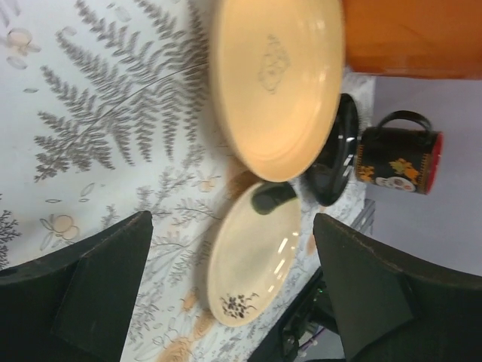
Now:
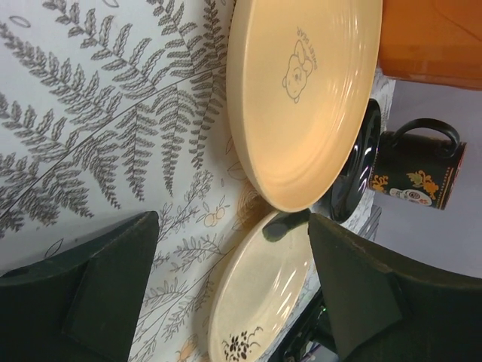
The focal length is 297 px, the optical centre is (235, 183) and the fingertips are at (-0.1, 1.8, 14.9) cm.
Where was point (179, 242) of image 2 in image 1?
[179, 201]
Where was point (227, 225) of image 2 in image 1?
[219, 193]
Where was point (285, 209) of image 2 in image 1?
[269, 179]
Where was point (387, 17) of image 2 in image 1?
[349, 21]
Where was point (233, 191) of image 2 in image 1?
[223, 165]
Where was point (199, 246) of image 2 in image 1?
[195, 208]
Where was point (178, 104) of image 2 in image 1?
[174, 90]
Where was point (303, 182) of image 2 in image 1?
[285, 161]
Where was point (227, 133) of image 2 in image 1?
[214, 115]
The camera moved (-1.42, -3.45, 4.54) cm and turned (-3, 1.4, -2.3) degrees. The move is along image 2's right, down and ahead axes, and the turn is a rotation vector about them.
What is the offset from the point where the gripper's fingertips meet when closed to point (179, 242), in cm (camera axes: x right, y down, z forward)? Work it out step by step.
In image 1: (179, 201)
Lens distortion: small
Without the rotation = (179, 201) rotated by (3, -1.4, 2.3) degrees = (171, 183)
Shift in y = 183 − 242 = -59 px
Pixels from centre = 183 − 183 = 0 px
Depth = (focal length × move down − pixels from centre × move ahead) / shift = (297 × (-3.45) − 0 × 4.54) / (-59) = (-1024.65 − 0) / (-59) = -1024.65 / (-59) = 17.4 cm
Right of the camera = (x − centre x) × depth / focal length = (179 − 235) × 17.4 / 297 = -3.3 cm
Down from the camera = (y − centre y) × depth / focal length = (242 − 183) × 17.4 / 297 = 3.5 cm
Offset = (right, down, depth) − fingertips = (-3.3, 3.5, 17.4) − (-0.1, 1.8, 14.9) = (-3.2, 1.7, 2.5) cm
Is that point where the fingertips would close? no
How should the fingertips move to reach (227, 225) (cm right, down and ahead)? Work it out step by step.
In image 1: (219, 193)
Lens distortion: small
Without the rotation = (219, 193) rotated by (3, -1.4, 2.3) degrees = (212, 177)
Shift in y = 177 − 225 = -48 px
Pixels from centre = 177 − 183 = -6 px
Depth = (focal length × move down − pixels from centre × move ahead) / shift = (297 × (-3.45) − (-6) × 4.54) / (-48) = (-1024.65 − (-27.24)) / (-48) = -997.41 / (-48) = 20.8 cm
Right of the camera = (x − centre x) × depth / focal length = (227 − 235) × 20.8 / 297 = -0.6 cm
Down from the camera = (y − centre y) × depth / focal length = (225 − 183) × 20.8 / 297 = 2.9 cm
Offset = (right, down, depth) − fingertips = (-0.6, 2.9, 20.8) − (-0.1, 1.8, 14.9) = (-0.5, 1.1, 5.9) cm
Is that point where the fingertips would close? no
